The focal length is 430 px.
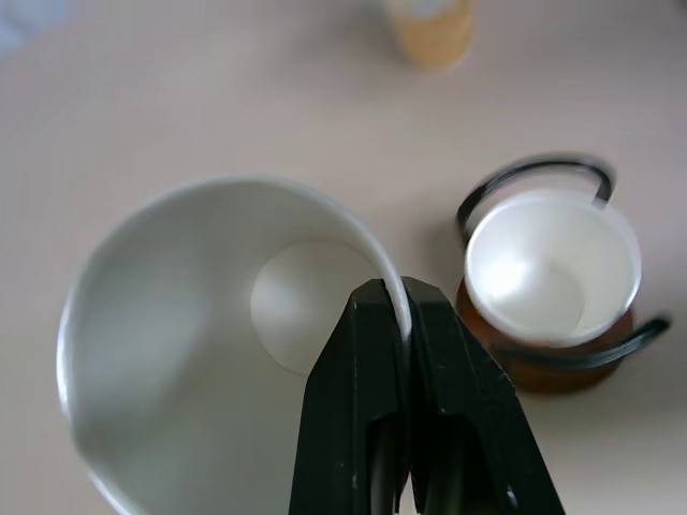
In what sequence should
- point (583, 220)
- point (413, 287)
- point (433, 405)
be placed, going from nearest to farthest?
point (433, 405)
point (413, 287)
point (583, 220)

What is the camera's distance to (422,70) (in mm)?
364

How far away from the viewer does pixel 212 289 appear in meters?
0.126

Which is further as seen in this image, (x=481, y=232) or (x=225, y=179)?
(x=481, y=232)

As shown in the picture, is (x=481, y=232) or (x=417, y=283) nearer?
(x=417, y=283)

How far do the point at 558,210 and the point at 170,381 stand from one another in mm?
193

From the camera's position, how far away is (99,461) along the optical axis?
0.253ft

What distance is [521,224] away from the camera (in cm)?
22.5

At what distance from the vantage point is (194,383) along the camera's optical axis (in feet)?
0.386

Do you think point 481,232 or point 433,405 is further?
point 481,232

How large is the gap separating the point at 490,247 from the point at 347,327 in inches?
7.16

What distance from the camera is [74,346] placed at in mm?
81

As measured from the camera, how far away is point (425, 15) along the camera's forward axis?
0.302 metres

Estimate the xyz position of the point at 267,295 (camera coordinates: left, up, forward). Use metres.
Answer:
(0.025, -0.013, 0.142)

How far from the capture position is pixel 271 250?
0.135 metres

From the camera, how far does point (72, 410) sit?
7.8 centimetres

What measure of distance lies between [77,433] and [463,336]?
0.072 meters

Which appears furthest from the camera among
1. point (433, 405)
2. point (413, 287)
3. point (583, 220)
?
point (583, 220)

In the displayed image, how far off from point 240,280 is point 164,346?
3.4 cm

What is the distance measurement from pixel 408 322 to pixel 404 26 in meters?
0.309

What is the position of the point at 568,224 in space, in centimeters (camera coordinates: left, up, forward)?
(-11.8, 1.7, 21.8)

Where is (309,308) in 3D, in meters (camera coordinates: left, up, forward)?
(0.011, -0.017, 0.139)
